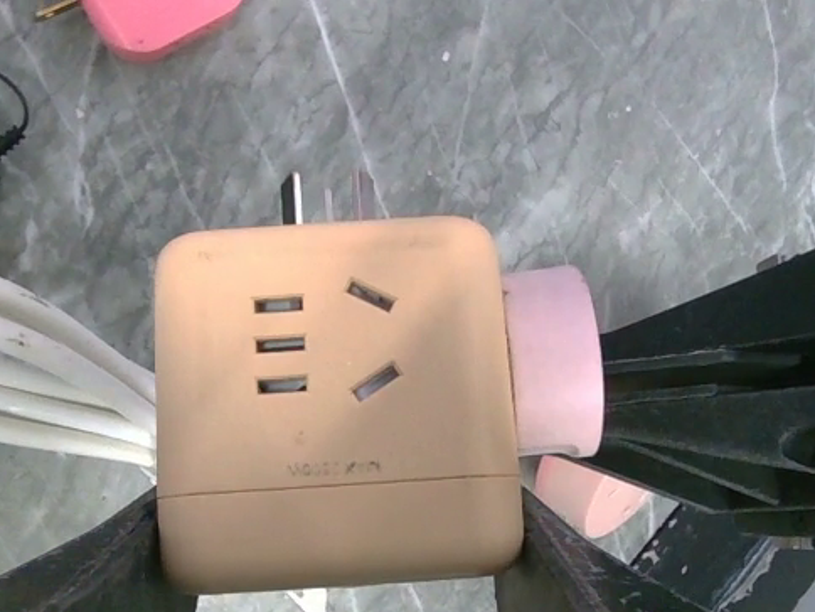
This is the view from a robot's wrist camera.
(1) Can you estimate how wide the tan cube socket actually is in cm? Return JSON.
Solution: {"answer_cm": 5.5}
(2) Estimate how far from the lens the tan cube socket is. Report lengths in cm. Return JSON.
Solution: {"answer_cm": 11.0}
